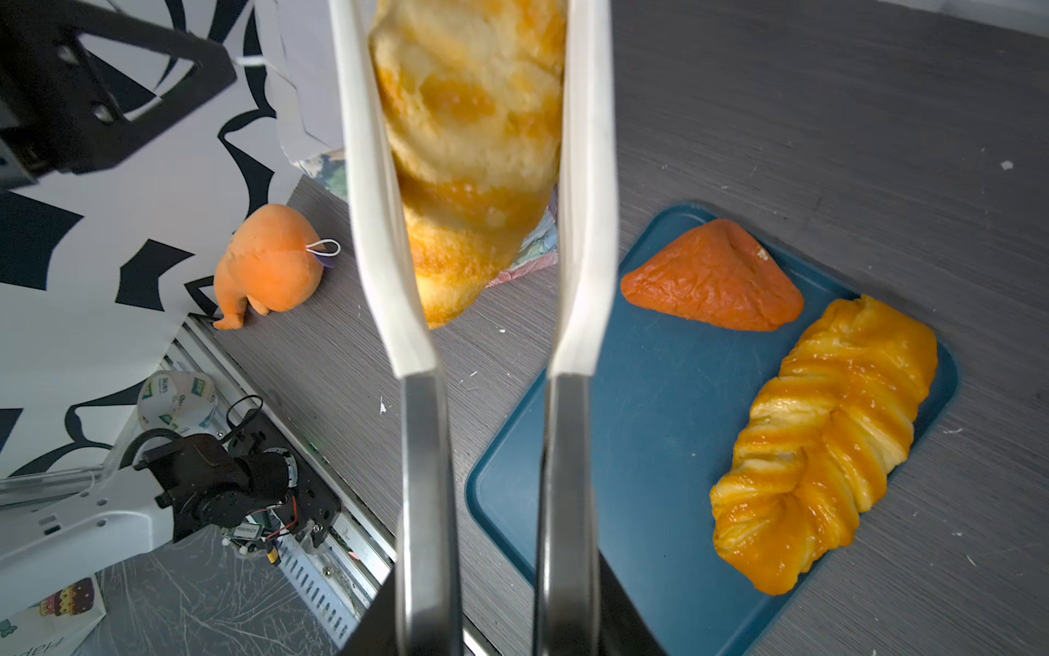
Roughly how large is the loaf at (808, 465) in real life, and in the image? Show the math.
True size: about 22.1 cm
Opposite edges: (742, 573), (901, 314)
Size in the image = sqrt((901 - 742)^2 + (573 - 314)^2) = 304 px
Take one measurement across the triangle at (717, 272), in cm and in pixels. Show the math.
True size: about 9.3 cm
Opposite edges: (705, 322), (730, 221)
Size in the image = sqrt((730 - 705)^2 + (322 - 221)^2) = 104 px
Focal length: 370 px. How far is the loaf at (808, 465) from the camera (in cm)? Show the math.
Depth = focal length * true size / size in the image = 370 * 22.1 / 304 = 26.9 cm
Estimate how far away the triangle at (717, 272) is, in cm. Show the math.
Depth = focal length * true size / size in the image = 370 * 9.3 / 104 = 33.1 cm
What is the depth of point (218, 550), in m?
0.507
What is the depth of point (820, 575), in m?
0.302
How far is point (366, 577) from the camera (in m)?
0.433
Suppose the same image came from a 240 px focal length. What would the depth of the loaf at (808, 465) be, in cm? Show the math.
Depth = focal length * true size / size in the image = 240 * 22.1 / 304 = 17.4 cm
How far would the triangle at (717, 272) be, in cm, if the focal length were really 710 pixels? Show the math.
Depth = focal length * true size / size in the image = 710 * 9.3 / 104 = 63.5 cm
